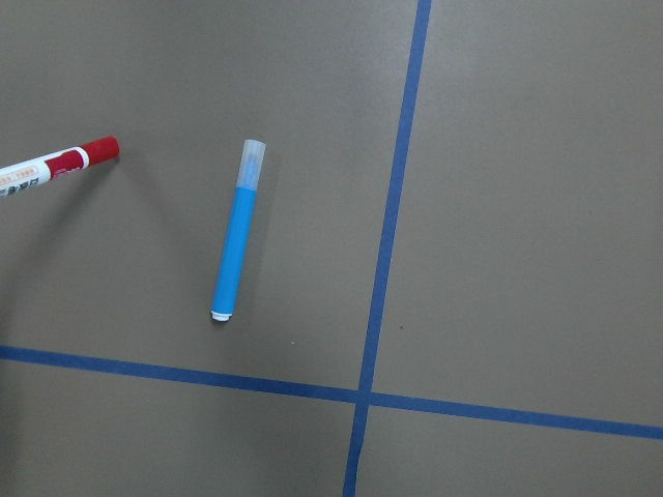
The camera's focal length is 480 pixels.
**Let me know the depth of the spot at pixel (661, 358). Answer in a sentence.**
The z-distance from the camera to the spot at pixel (661, 358) is 375 mm.

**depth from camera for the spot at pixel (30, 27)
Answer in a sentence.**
Seen from the camera, the spot at pixel (30, 27) lies at a depth of 348 mm.

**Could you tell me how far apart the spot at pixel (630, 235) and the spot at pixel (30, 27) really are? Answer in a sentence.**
The real-world distance between the spot at pixel (630, 235) and the spot at pixel (30, 27) is approximately 479 mm.

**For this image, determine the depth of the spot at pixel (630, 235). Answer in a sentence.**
In this image, the depth of the spot at pixel (630, 235) is roughly 373 mm.

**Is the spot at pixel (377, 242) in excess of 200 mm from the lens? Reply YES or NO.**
YES

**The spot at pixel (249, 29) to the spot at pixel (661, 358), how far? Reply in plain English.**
Straight-line distance, the spot at pixel (249, 29) to the spot at pixel (661, 358): 408 mm.

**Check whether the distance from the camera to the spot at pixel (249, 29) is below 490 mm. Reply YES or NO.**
YES

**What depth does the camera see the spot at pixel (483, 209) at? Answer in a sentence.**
The spot at pixel (483, 209) has a depth from the camera of 367 mm.

